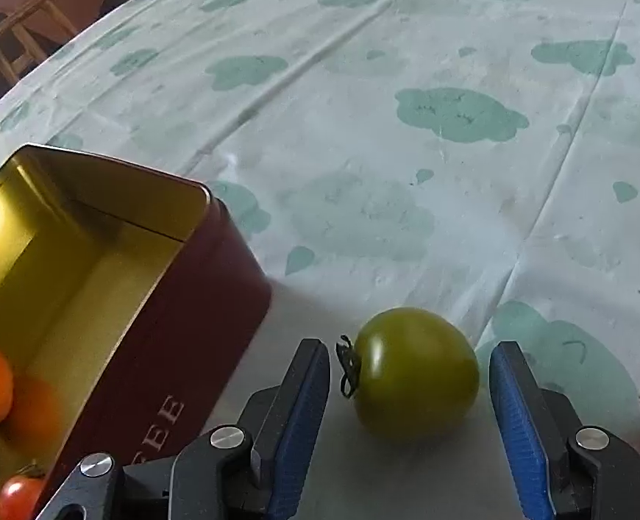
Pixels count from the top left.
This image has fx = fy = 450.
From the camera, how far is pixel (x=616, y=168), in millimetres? 164 mm
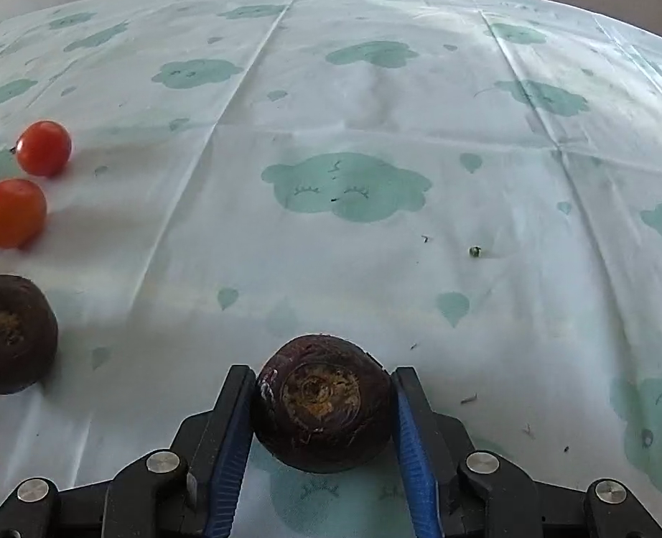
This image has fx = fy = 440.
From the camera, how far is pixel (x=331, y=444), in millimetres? 101 mm
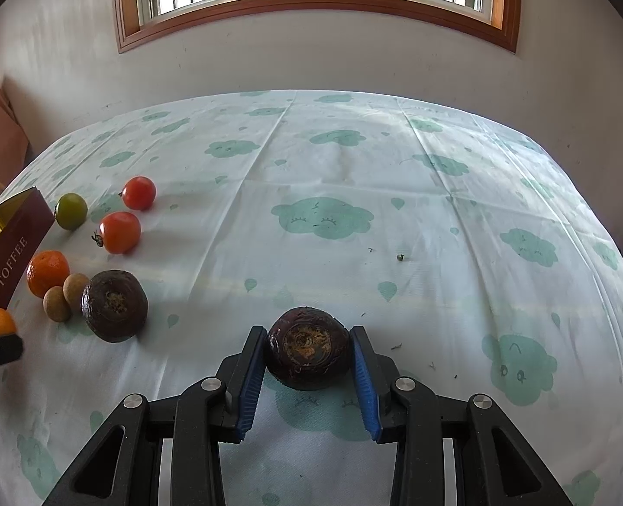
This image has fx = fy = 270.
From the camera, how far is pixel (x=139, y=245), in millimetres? 171 mm
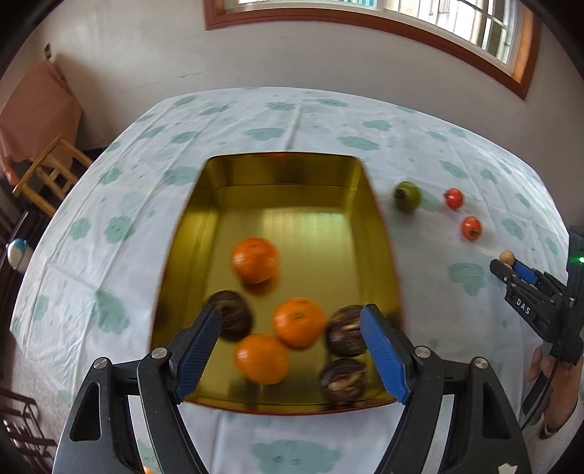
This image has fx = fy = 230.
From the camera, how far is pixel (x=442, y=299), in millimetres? 188 mm
